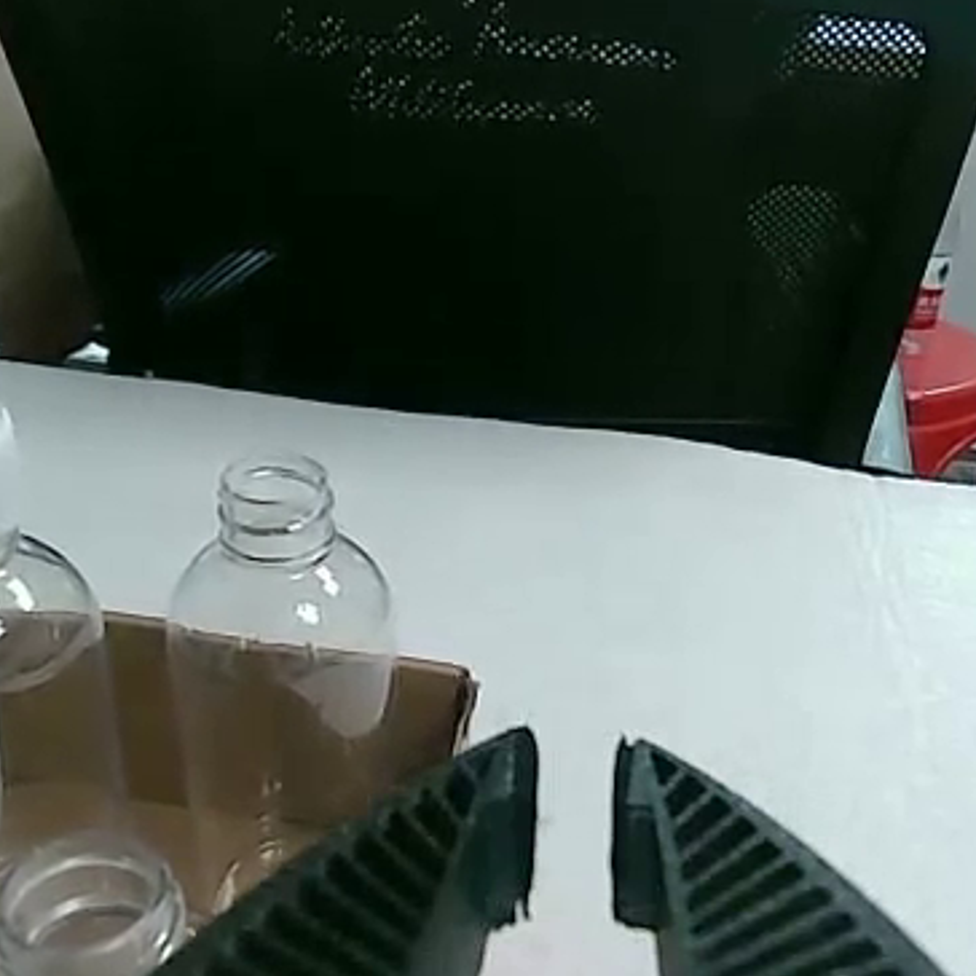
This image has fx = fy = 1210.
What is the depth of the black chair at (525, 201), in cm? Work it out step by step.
Physical size ≈ 46.5 cm
Edge pixels: (60, 201), (950, 201)
Size in the image = 950 - 60 = 890 px
Distance from the camera = focal length * physical size / size in the image = 1210 * 46.5 / 890 = 63.2 cm
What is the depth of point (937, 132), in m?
0.535
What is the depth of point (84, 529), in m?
0.422
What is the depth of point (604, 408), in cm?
67.7
